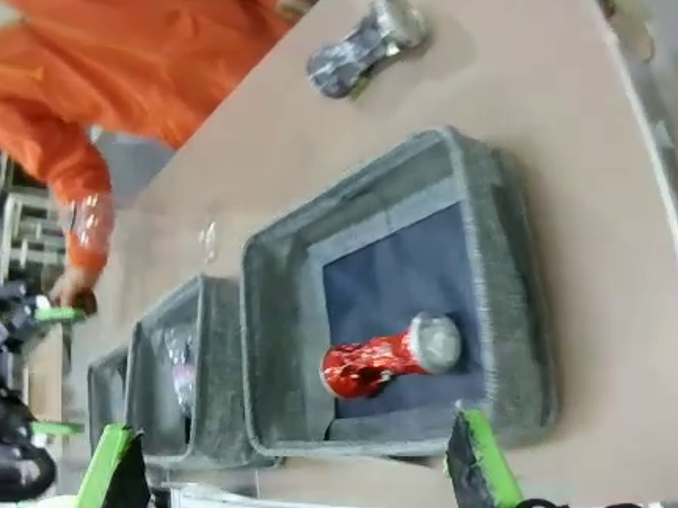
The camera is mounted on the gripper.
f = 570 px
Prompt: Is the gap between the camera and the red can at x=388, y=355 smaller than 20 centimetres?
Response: No

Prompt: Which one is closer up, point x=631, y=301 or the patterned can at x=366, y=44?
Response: Point x=631, y=301

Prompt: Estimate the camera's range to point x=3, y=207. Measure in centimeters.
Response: 508.4 centimetres

